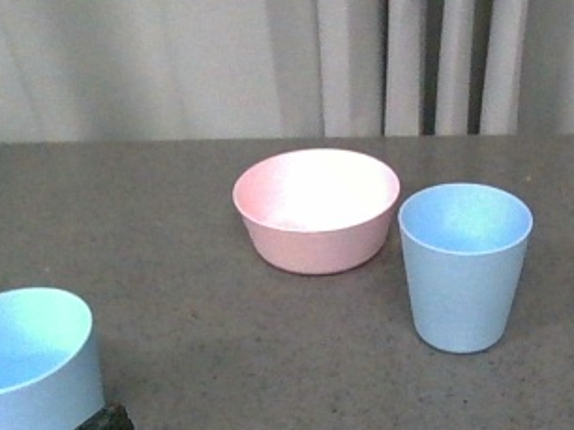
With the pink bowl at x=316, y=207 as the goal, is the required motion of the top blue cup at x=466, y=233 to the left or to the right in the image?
Left
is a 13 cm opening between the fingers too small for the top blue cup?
No
